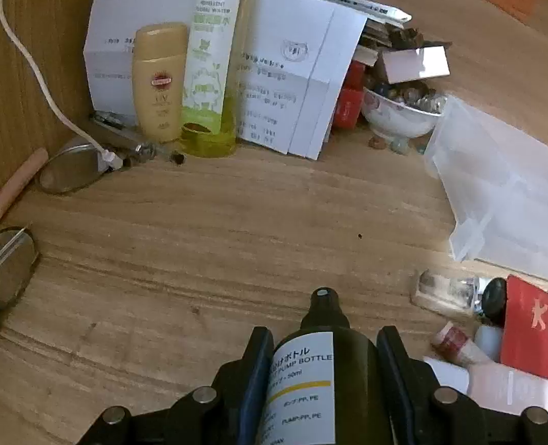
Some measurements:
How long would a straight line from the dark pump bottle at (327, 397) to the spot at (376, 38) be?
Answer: Best guess: 31.2cm.
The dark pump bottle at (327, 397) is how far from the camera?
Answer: Approximately 7.3cm.
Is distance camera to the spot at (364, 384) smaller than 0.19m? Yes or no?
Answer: Yes.
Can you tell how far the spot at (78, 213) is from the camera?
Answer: Approximately 19.7cm.
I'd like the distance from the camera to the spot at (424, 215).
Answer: Estimated at 23.7cm.
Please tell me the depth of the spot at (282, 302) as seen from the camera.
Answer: I'd estimate 16.1cm.
